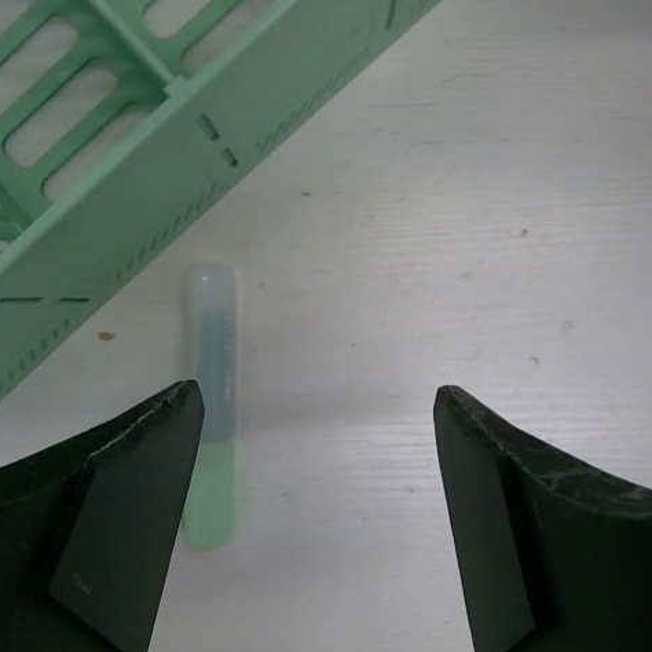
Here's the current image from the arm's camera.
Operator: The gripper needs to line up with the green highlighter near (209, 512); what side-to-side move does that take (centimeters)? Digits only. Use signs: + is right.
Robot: -4.7
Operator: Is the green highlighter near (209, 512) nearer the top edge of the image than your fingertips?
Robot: no
